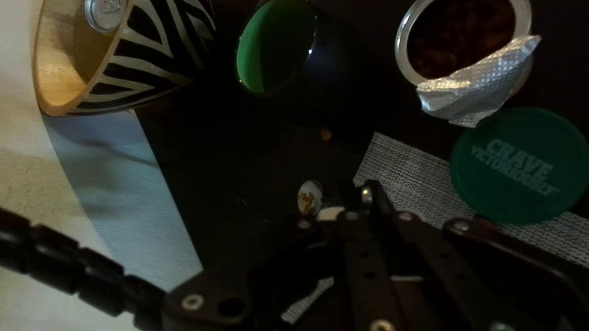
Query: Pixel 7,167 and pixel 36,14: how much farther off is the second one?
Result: about 17.7 centimeters
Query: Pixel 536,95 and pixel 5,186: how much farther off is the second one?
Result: about 11.3 centimeters
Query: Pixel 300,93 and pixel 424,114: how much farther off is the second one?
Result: about 4.2 centimeters
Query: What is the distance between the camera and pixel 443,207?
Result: about 28.2 centimeters
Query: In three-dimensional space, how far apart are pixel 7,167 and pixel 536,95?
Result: about 52.3 centimeters
